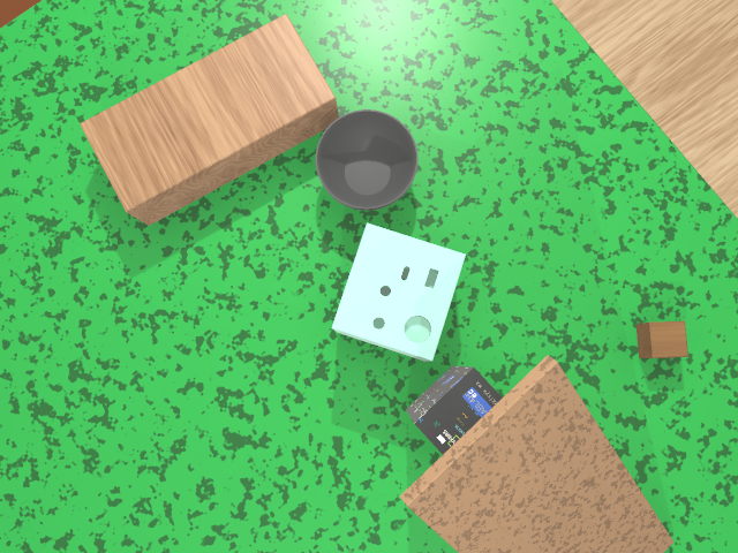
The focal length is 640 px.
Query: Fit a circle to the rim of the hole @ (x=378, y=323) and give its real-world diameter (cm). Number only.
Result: 0.8
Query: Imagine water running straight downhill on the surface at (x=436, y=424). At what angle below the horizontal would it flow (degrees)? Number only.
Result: 0
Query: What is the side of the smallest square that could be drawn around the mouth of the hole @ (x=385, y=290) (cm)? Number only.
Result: 0.8
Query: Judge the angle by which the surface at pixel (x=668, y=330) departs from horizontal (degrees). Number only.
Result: 0
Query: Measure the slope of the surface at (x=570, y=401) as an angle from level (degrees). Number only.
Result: 39
